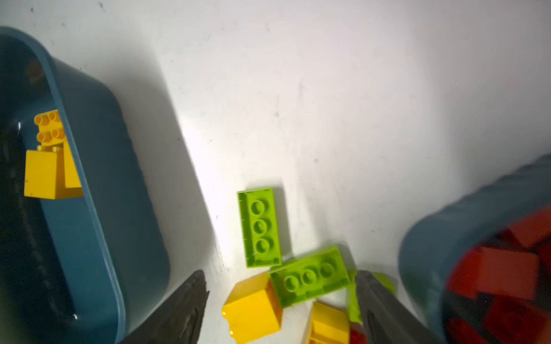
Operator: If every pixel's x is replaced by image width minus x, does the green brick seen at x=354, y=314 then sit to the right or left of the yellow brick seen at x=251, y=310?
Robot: left
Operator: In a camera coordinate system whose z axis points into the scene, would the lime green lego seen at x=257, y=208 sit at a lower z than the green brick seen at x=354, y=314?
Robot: no
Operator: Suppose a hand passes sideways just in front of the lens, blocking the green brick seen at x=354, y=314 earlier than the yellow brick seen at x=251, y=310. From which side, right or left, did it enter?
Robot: right
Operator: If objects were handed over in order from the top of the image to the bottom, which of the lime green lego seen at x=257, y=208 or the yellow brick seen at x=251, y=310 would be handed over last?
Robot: the yellow brick
